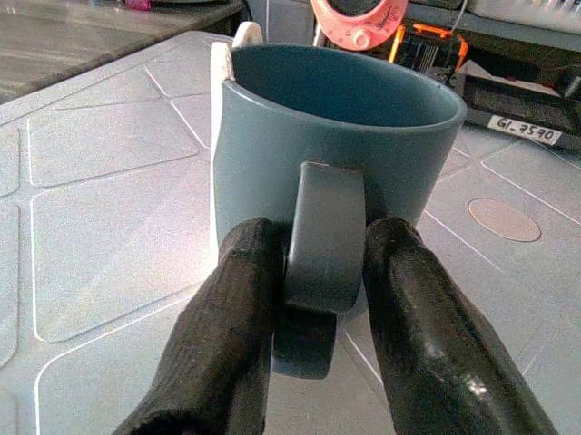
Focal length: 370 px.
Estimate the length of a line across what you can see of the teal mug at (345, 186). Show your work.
Real size ~ 6.9 cm
Endpoints: (212, 148), (422, 209)
Size in the image = sqrt((422 - 212)**2 + (209 - 148)**2) = 219 px
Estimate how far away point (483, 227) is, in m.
0.23
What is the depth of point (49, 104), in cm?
28.2
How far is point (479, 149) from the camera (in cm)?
33.0
